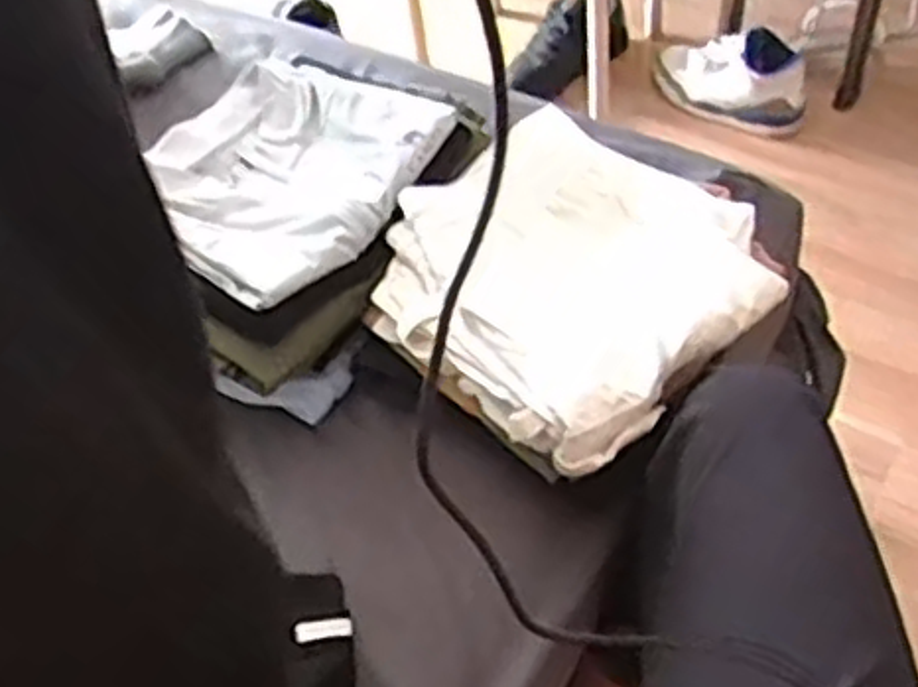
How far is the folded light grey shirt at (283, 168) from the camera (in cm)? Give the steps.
Edges: (214, 285), (448, 104)
Actual span ≈ 26.0 cm
Span in the image = sqrt((448 - 214)^2 + (285 - 104)^2) = 296 px
Focal length ≈ 1120 px
Distance = focal length * actual span / span in the image = 1120 * 26.0 / 296 = 98.4 cm
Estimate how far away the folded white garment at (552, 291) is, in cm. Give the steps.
Edges: (504, 442), (750, 204)
Actual span ≈ 28.9 cm
Span in the image = sqrt((750 - 504)^2 + (442 - 204)^2) = 342 px
Distance = focal length * actual span / span in the image = 1120 * 28.9 / 342 = 94.6 cm
